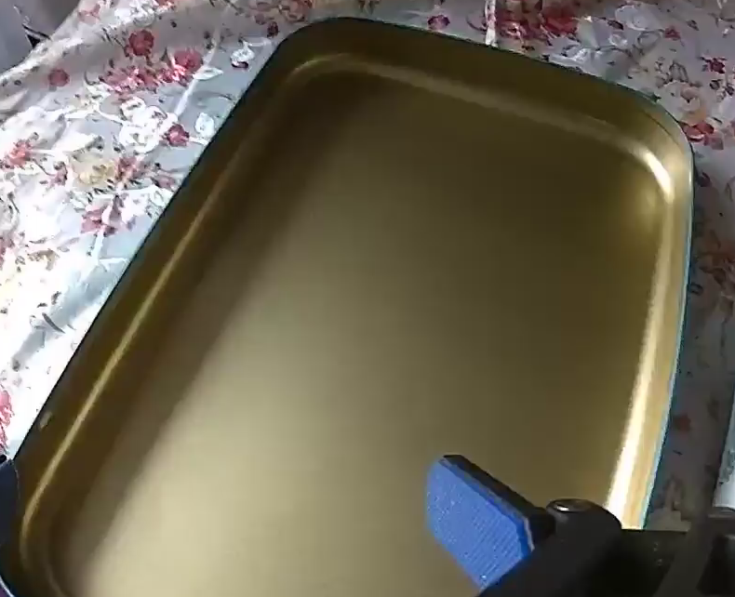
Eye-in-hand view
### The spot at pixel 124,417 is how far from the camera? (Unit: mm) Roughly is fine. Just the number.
257

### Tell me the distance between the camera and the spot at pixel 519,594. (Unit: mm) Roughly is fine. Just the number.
76

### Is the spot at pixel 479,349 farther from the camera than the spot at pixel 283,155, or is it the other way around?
spot at pixel 283,155

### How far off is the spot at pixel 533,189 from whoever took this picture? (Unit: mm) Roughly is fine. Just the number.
313

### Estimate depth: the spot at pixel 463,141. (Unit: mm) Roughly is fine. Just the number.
327

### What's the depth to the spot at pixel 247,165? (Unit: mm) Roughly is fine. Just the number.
318

